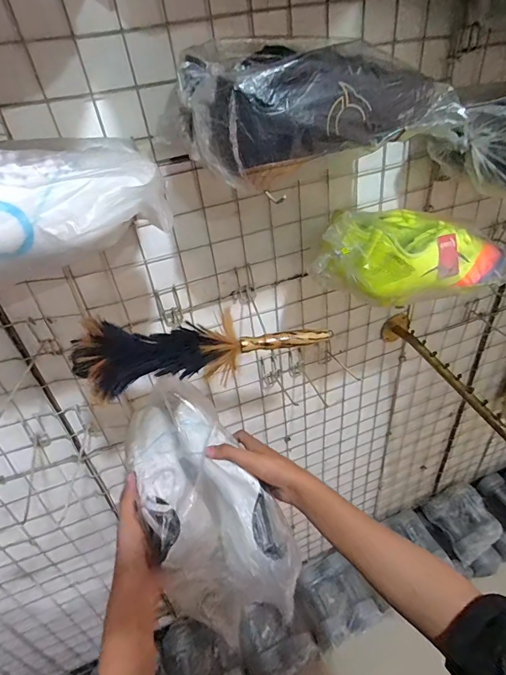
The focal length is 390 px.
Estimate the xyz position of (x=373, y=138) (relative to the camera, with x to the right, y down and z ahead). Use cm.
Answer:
(12.0, -19.7, 38.7)

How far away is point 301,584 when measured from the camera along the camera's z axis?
4.311ft

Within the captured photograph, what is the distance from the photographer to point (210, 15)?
434 mm

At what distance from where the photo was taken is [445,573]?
0.41 meters

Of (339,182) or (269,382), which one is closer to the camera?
(339,182)

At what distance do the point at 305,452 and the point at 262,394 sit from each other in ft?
0.86

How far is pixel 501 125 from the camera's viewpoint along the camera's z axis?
484 millimetres

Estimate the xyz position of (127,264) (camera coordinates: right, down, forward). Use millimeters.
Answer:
(-180, -104, 559)

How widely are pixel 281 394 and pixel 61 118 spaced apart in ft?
1.99

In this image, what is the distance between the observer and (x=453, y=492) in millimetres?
1363

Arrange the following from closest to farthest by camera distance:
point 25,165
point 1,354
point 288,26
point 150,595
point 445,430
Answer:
point 25,165
point 150,595
point 288,26
point 1,354
point 445,430

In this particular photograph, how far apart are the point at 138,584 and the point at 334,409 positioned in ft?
2.01

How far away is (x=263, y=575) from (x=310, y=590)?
105.9 cm

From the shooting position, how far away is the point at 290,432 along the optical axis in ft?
2.98

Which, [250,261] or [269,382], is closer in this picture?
[250,261]

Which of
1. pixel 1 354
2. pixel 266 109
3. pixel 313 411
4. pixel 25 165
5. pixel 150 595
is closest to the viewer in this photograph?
pixel 25 165

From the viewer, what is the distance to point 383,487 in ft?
4.03

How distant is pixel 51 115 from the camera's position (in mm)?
436

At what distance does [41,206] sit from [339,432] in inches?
33.58

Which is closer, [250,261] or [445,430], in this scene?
[250,261]

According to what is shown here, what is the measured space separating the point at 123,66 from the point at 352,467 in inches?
40.73

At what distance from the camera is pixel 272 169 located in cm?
38.7

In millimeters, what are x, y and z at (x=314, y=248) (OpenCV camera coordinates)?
(101, -145, 637)
